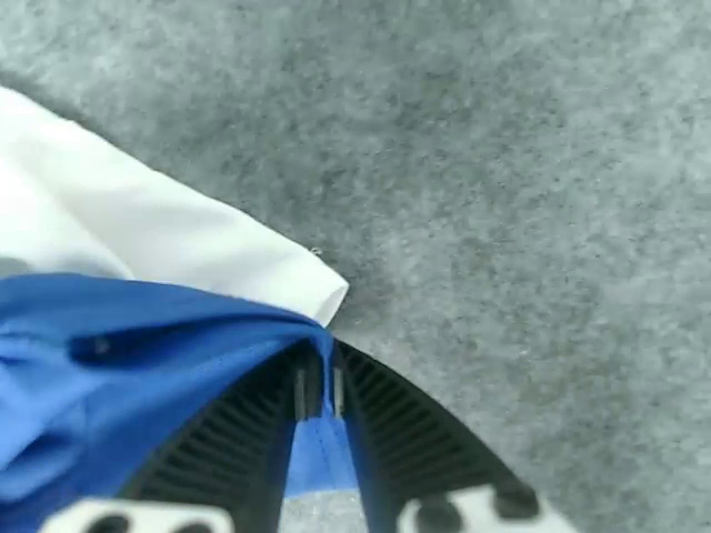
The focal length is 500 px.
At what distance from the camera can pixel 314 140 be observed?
151 mm

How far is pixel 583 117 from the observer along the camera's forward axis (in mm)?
146

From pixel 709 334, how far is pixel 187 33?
190 mm

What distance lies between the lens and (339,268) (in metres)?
0.164

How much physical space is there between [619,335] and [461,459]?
10.9cm

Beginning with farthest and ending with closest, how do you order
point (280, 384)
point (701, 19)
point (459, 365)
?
point (459, 365), point (701, 19), point (280, 384)

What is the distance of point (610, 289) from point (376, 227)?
0.079 meters

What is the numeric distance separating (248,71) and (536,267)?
0.107 metres

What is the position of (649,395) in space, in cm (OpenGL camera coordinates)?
(10.3, -4.5, -17.7)

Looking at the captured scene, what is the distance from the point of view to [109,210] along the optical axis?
153 millimetres

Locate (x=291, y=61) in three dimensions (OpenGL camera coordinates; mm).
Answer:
(-19, 60, -144)

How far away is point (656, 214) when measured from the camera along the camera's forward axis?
15.5 centimetres

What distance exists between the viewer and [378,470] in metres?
0.088

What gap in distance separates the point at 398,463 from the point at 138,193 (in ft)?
0.375

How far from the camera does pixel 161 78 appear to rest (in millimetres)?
147

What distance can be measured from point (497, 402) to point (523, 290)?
4.3 cm

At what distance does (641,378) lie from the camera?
17.5 cm

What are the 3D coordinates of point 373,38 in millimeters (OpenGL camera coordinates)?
(5, 65, -141)

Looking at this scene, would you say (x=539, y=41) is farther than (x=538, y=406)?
No

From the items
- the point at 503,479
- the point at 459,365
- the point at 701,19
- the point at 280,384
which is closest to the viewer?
the point at 503,479

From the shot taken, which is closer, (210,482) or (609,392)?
(210,482)

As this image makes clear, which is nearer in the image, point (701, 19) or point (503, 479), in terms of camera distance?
point (503, 479)

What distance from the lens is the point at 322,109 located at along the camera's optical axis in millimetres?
148
